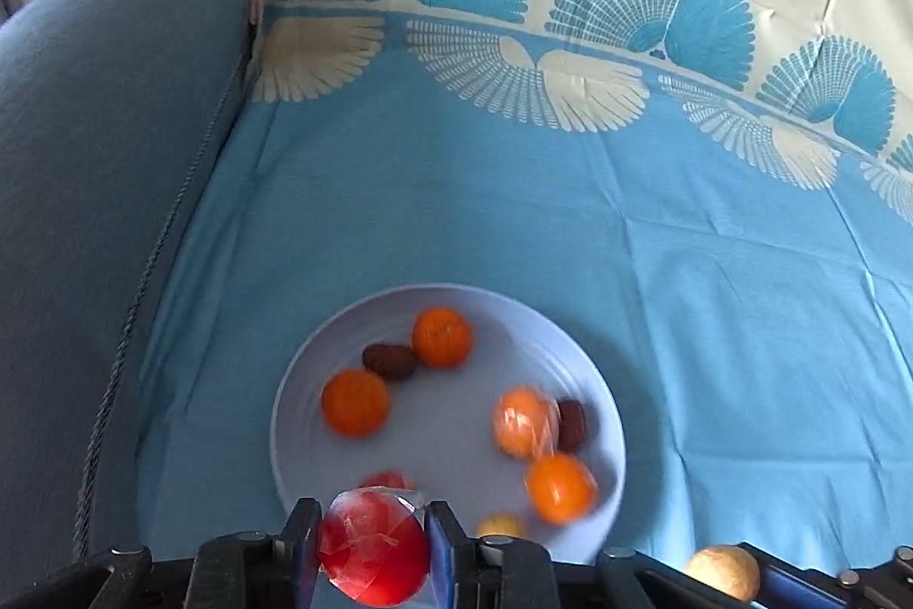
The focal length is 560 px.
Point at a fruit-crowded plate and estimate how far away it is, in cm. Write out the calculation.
Position in the image: (318, 357)
Endpoints: (281, 380), (625, 445)
Apparent size = √((625 - 281)² + (445 - 380)²) = 350 px
Actual size ≈ 20.1 cm
Distance from the camera = focal length × actual size / apparent size = 560 × 20.1 / 350 = 32.2 cm
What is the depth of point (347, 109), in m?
0.478
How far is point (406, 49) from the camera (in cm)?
53.5
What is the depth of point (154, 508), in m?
0.285
